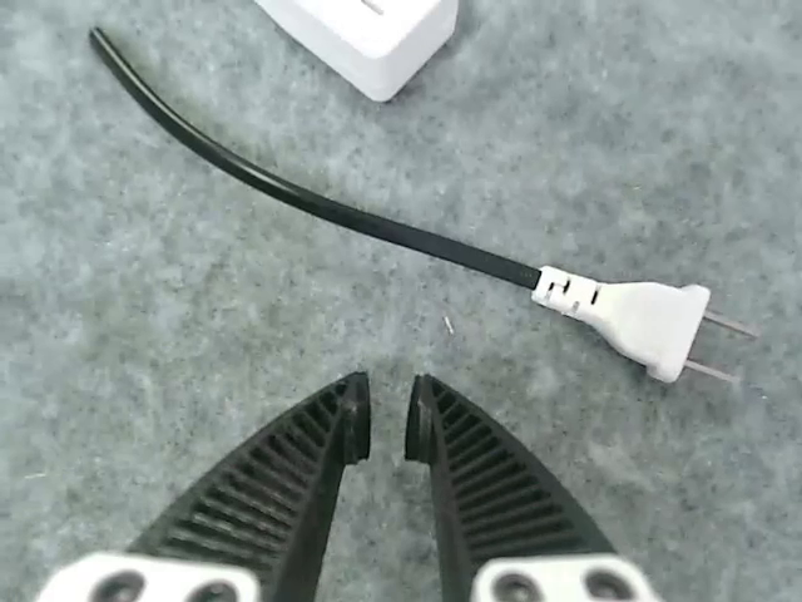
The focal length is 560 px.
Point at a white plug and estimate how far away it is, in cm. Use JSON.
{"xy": [649, 320], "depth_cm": 13.5}
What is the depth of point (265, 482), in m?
0.093
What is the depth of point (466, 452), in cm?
10.2
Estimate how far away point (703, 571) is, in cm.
14.4
